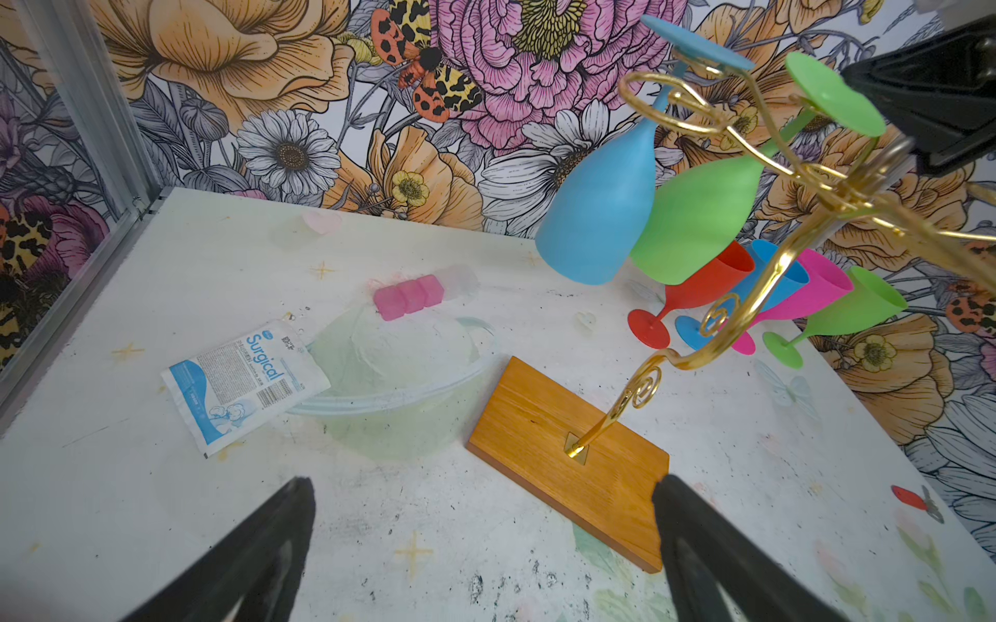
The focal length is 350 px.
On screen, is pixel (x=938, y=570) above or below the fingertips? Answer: In the photo, pixel (x=938, y=570) is below the fingertips.
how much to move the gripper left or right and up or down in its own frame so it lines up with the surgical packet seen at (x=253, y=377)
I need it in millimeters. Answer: To center the surgical packet seen at (x=253, y=377) on the tool axis, the gripper moves 229 mm left and 130 mm down.
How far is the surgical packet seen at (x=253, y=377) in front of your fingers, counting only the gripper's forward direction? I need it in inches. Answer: The surgical packet seen at (x=253, y=377) is 8.4 in ahead.
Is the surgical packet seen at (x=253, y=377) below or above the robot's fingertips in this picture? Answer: The surgical packet seen at (x=253, y=377) appears above the robot's fingertips in the picture.
